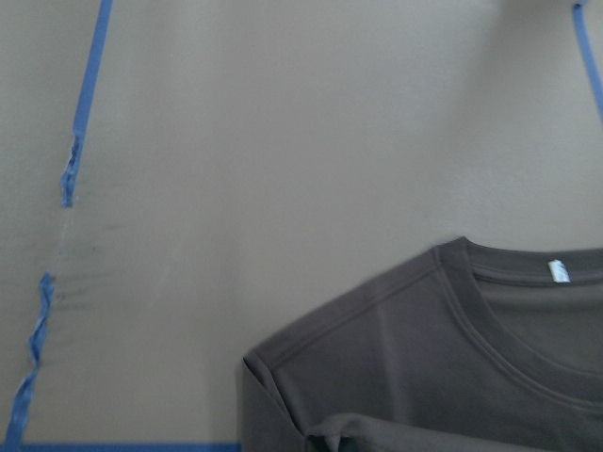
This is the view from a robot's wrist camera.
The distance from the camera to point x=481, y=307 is 28.1 centimeters.
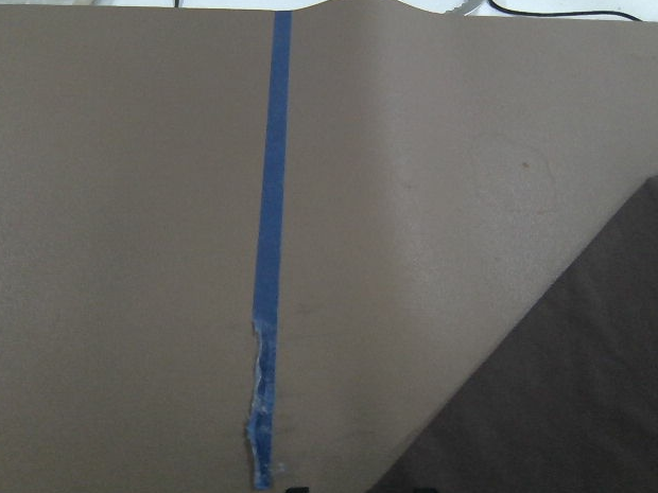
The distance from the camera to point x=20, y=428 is 17.0 centimeters.
